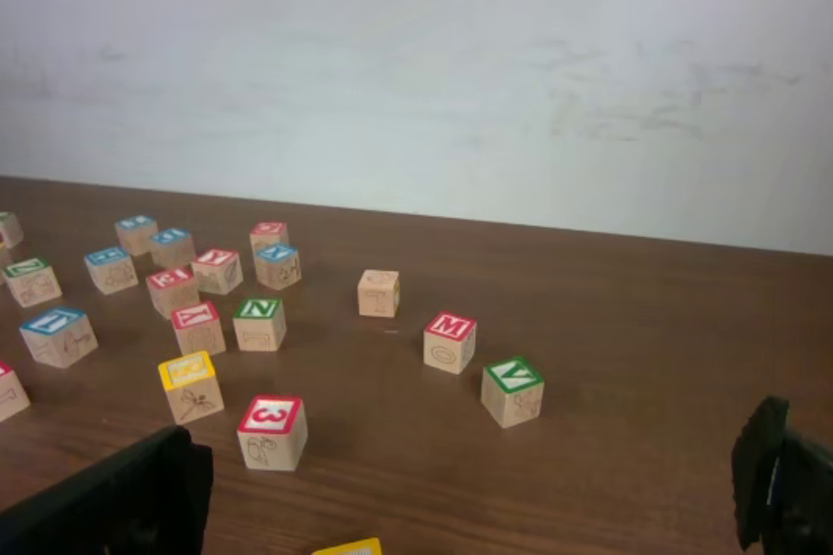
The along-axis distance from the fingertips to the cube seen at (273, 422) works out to 15.7 centimetres.
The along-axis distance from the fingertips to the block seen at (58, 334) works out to 23.8 centimetres.
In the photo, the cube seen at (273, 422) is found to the left of the gripper.
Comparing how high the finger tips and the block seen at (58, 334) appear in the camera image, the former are lower.
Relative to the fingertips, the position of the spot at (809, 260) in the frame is higher.
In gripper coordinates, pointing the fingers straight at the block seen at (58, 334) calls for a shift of 28.1 centimetres to the left and 12.1 centimetres down.
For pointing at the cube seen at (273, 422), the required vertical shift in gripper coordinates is down.
